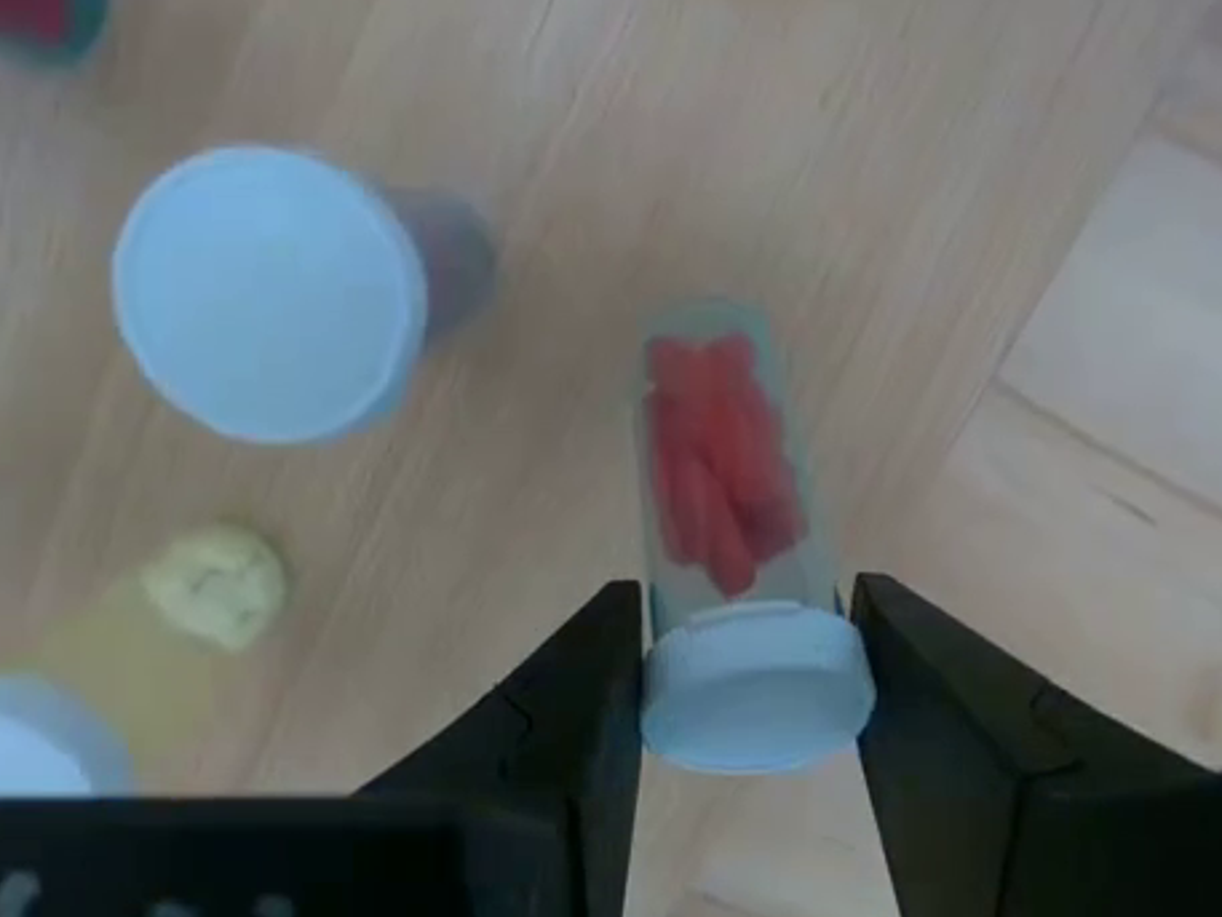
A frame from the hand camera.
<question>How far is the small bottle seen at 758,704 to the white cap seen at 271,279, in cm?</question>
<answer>6</answer>
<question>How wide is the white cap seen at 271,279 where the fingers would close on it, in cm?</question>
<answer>3</answer>
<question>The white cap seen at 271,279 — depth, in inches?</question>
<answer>3</answer>
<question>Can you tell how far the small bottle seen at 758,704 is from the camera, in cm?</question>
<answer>9</answer>
